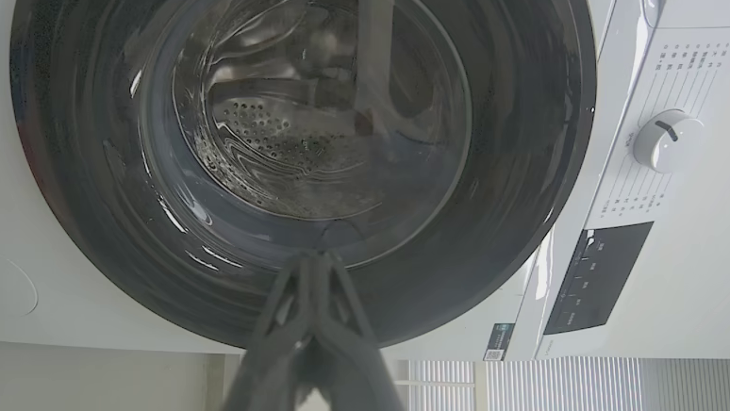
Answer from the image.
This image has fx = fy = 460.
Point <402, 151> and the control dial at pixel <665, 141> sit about 244 millimetres from each other.
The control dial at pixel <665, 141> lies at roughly 457 millimetres from the camera.
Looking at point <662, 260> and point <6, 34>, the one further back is point <662, 260>.
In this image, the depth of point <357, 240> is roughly 512 millimetres.
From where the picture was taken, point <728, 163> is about 506 millimetres away.
